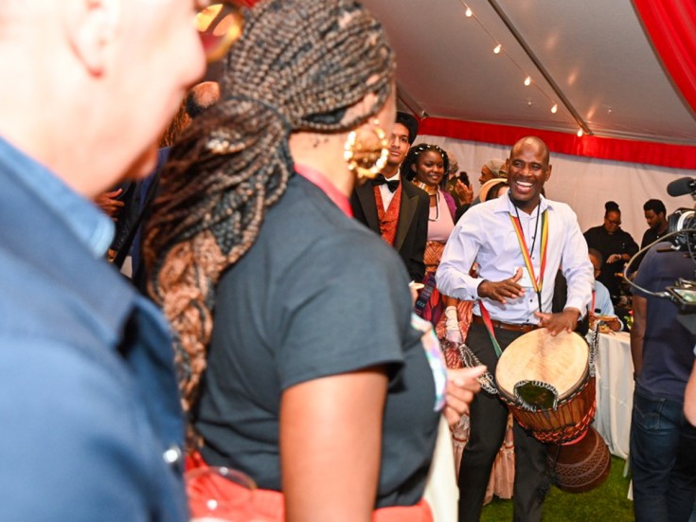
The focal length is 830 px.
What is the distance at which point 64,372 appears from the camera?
0.54m

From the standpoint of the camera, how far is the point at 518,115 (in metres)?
11.3

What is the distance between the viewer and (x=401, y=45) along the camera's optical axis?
10.3 metres

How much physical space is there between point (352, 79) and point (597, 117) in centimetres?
929

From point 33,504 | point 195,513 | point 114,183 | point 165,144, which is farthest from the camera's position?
point 165,144

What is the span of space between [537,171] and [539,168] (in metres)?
0.03

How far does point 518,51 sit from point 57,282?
359 inches

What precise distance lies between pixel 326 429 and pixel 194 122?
0.65m

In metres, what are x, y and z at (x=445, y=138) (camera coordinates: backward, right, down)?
(-13.22, 1.54, -1.93)

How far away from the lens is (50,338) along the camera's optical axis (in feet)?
1.80

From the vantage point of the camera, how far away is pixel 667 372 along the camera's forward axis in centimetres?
395

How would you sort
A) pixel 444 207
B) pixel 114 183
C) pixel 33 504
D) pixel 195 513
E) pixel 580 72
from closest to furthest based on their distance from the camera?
1. pixel 33 504
2. pixel 114 183
3. pixel 195 513
4. pixel 444 207
5. pixel 580 72

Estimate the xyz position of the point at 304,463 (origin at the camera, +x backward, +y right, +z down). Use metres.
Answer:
(-1.36, -0.07, 0.33)

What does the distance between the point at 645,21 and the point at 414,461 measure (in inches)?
247

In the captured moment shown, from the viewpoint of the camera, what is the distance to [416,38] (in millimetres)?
9954

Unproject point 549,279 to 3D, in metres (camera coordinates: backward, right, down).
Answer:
(-4.53, 1.09, 0.10)

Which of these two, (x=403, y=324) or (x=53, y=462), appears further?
(x=403, y=324)

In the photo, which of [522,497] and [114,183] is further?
[522,497]

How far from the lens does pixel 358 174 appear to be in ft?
5.50

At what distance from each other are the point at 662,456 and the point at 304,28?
3.22 m

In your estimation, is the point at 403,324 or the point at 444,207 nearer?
the point at 403,324

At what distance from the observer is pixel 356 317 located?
4.42 feet

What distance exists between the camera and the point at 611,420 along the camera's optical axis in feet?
19.5
